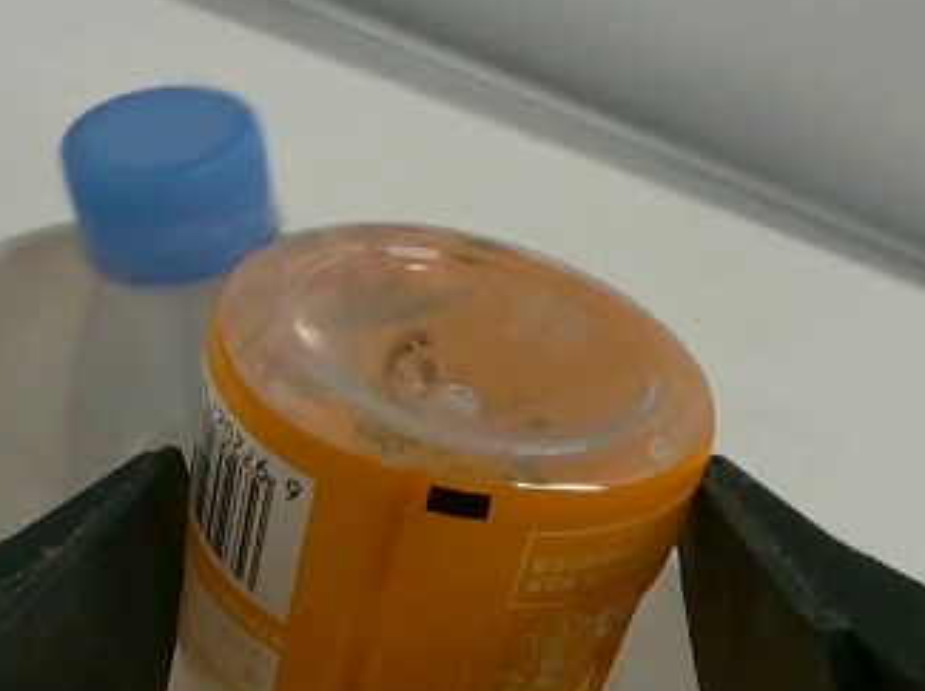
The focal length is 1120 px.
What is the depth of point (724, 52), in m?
0.60
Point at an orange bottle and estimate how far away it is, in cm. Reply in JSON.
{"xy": [416, 570], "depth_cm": 11.3}
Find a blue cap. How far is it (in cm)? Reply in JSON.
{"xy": [166, 183], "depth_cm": 16.8}
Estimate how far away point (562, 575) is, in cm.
11.7
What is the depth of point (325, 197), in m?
0.52
